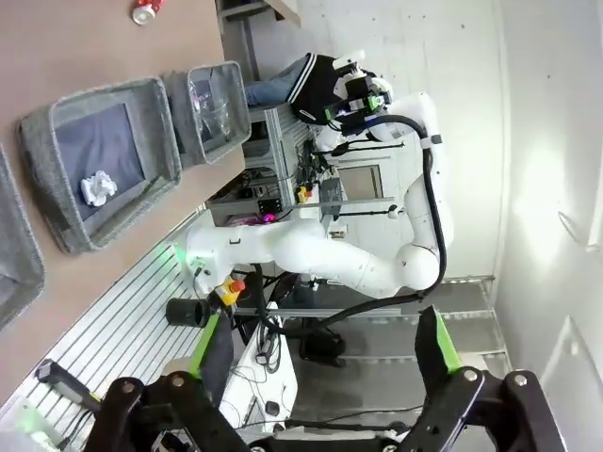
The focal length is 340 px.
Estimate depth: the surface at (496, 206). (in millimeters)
It's about 3445 millimeters away.
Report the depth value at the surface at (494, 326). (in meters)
Around 3.336 meters.
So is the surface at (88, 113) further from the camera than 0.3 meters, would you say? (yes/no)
yes
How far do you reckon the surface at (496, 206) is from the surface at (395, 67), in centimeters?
roughly 189.5 centimeters
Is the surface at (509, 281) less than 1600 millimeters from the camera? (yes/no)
no
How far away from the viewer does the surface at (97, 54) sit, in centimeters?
About 47.3 centimeters.
